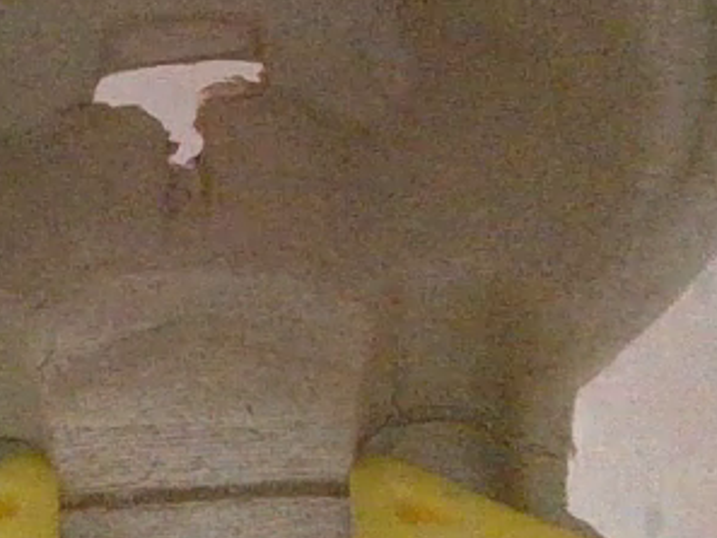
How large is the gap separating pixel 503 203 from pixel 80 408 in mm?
41

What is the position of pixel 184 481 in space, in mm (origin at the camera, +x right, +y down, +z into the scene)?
(-15, 18, 84)

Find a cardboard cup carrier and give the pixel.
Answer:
(191, 59)

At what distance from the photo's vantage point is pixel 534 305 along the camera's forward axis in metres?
0.089

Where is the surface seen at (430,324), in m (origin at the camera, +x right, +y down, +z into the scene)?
(0.006, 0.005, 0.089)

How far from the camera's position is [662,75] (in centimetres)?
8.4

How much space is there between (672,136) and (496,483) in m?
0.036

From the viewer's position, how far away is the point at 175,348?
81 mm

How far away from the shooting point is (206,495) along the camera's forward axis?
8.4 cm

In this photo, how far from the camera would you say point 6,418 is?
87 millimetres

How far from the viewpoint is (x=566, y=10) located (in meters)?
0.085

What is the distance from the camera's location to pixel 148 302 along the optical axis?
0.261 feet

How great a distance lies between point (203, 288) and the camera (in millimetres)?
80
